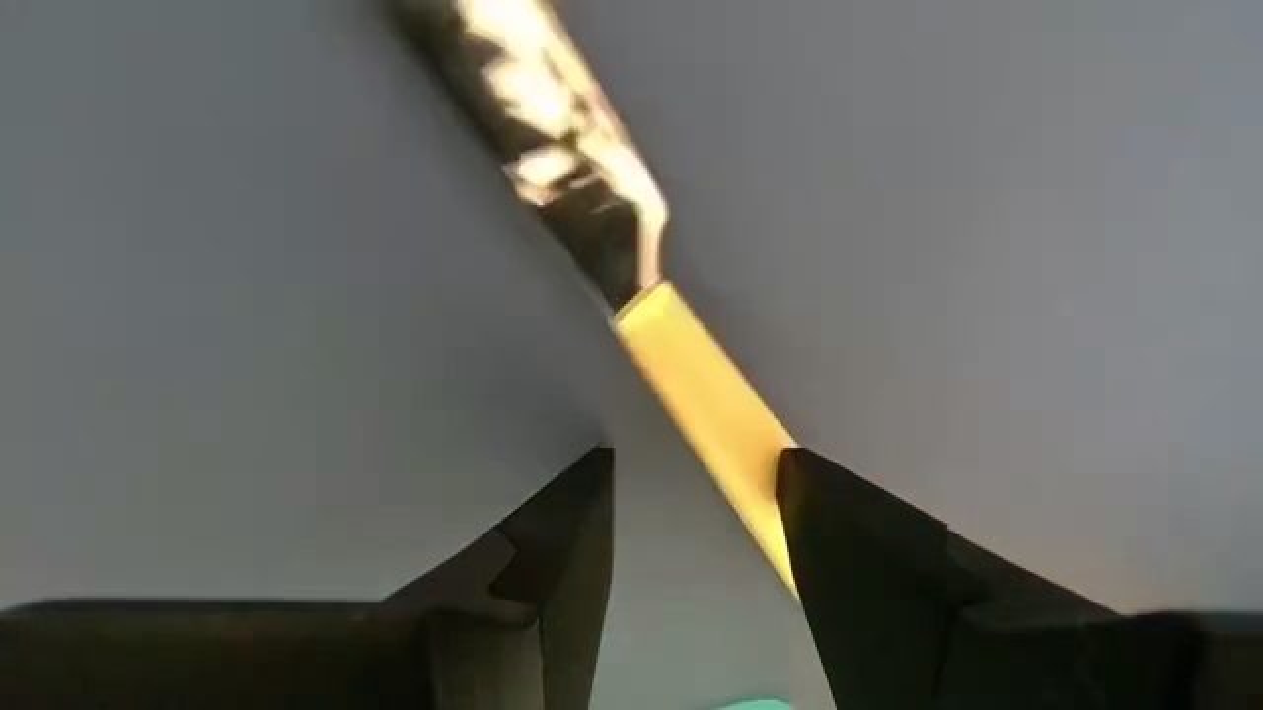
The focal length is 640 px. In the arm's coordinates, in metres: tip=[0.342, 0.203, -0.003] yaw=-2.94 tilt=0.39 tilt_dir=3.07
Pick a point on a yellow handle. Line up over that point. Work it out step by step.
Yellow handle: pixel (689, 385)
Going straight down, the gripper lands at: (696, 472)
Offset right in the picture ≈ -0.004 m
Offset up in the picture ≈ 0.020 m
Picture right, in the arm's axes = (cos(yaw), sin(yaw)) = (cos(-2.94), sin(-2.94)) = (-0.980, -0.200)
Picture up, in the arm's axes = (-sin(yaw), cos(yaw)) = (0.200, -0.980)
Move = offset right × picture right + offset up × picture up = -0.004 × (-0.980, -0.200) + 0.020 × (0.200, -0.980) = (0.008, -0.019) m
New position = tip + move = (0.342, 0.203) + (0.008, -0.019) = (0.350, 0.184) m
Length of the move = √(0.008² + (-0.019)²) = 0.021 m
Already lined up (within 0.02 m)? 0.021 ≥ 0.02, so no
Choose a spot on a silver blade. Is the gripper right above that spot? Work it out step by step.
Silver blade: pixel (533, 119)
Going straight down, the gripper lands at: (696, 472)
Offset right in the picture ≈ -0.024 m
Offset up in the picture ≈ 0.058 m
Picture right, in the arm's axes = (cos(yaw), sin(yaw)) = (cos(-2.94), sin(-2.94)) = (-0.980, -0.200)
Picture up, in the arm's axes = (-sin(yaw), cos(yaw)) = (0.200, -0.980)
Move = offset right × picture right + offset up × picture up = -0.024 × (-0.980, -0.200) + 0.058 × (0.200, -0.980) = (0.035, -0.052) m
New position = tip + move = (0.342, 0.203) + (0.035, -0.052) = (0.377, 0.151) m
Length of the move = √(0.035² + (-0.052)²) = 0.063 m
Lined up (within 0.02 m)? 0.063 ≥ 0.02, so no
